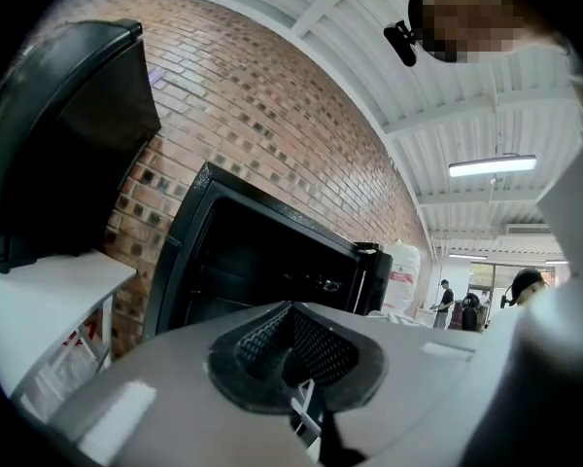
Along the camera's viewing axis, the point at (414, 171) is two hundred one centimetres out.
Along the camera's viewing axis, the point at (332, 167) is eighty-six centimetres out.
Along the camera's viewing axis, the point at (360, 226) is one hundred five centimetres out.
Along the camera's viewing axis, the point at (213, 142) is forty-nine centimetres out.
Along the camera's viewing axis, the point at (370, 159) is one hundred sixteen centimetres out.
